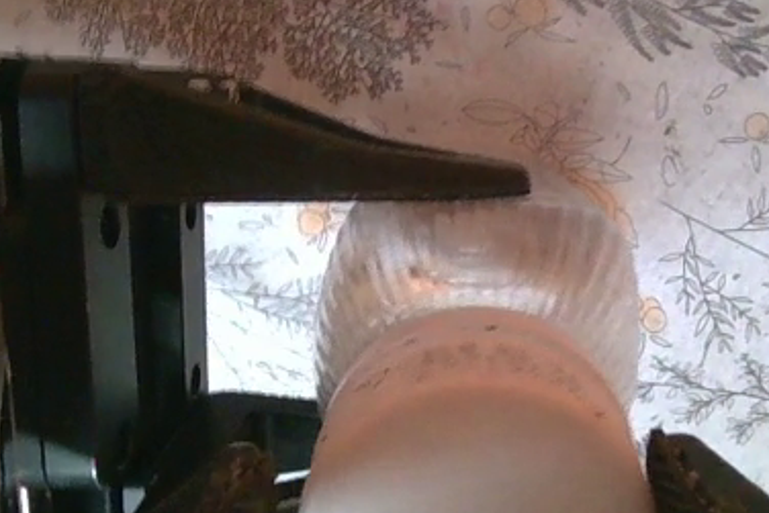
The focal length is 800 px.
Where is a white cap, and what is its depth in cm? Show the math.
Location: (473, 501)
Edges: (303, 502), (651, 502)
Size in pixels = 651 − 303 = 348 px
Physical size ≈ 3.8 cm
Distance from the camera = focal length × physical size / size in pixels = 800 × 3.8 / 348 = 8.7 cm
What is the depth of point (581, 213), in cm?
15.4
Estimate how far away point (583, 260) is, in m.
0.143
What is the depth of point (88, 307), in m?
0.128
